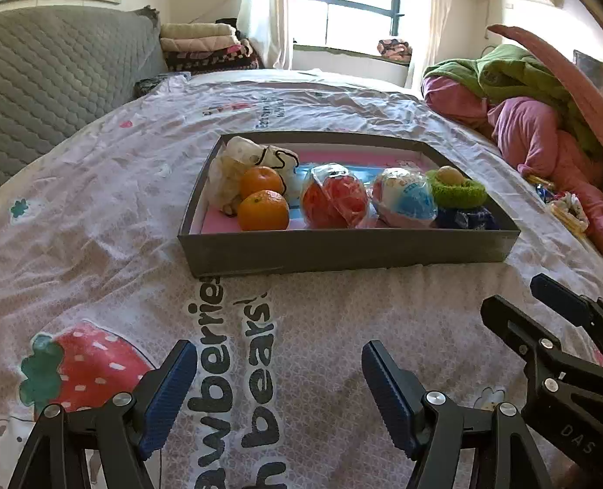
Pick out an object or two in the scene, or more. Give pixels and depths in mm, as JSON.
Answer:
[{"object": "red wrapped ball", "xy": [334, 196], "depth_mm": 180}, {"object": "white bag", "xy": [238, 161], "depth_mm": 239}, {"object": "blue wrapped ball", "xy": [405, 197], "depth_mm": 201}, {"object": "grey tray", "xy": [347, 253], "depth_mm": 186}]

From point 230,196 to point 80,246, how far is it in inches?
6.00

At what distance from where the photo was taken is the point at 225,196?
0.233 meters

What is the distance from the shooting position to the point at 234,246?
17.3cm

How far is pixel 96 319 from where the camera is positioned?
13.7 centimetres

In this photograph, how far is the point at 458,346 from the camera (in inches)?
5.57

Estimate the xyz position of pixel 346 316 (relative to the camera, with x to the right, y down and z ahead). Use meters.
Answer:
(0.028, 0.044, 0.159)

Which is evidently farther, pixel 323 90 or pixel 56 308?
pixel 323 90

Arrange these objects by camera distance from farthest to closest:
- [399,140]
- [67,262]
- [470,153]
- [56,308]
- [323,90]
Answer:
1. [323,90]
2. [470,153]
3. [399,140]
4. [67,262]
5. [56,308]

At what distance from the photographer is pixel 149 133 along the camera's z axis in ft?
1.323

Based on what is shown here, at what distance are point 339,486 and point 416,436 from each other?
0.066 meters

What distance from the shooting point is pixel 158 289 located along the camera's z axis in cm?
16.9

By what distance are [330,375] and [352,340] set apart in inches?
0.99

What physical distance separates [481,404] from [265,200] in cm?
20.4

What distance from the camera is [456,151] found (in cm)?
47.1

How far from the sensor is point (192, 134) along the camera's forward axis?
39.7 centimetres

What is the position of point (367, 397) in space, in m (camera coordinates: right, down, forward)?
(0.035, 0.078, 0.120)

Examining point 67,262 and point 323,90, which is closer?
point 67,262
